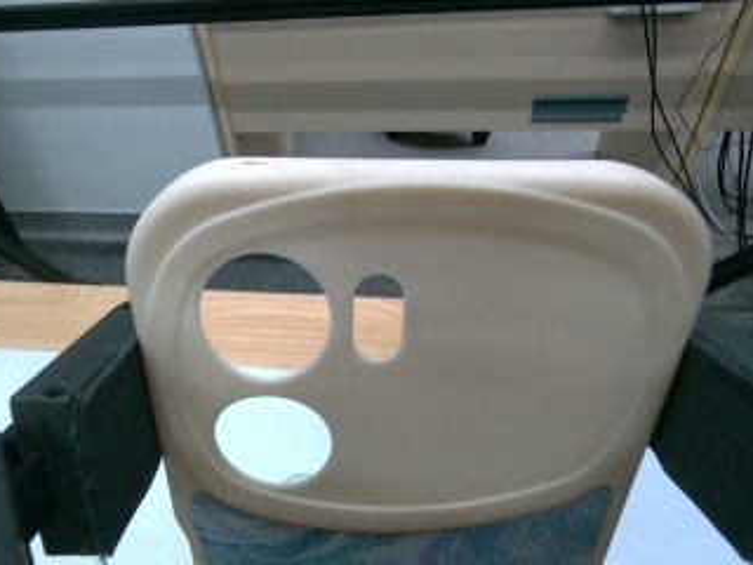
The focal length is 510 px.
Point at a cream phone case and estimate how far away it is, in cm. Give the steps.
Position in the image: (511, 354)
Opposite edges: (147, 361), (676, 361)
Span in the image = 676 - 147 = 529 px
Real span: about 8.0 cm
Depth = focal length * real span / span in the image = 510 * 8.0 / 529 = 7.7 cm
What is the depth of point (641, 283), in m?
0.07
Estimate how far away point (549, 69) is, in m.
1.18
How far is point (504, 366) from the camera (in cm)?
7.6
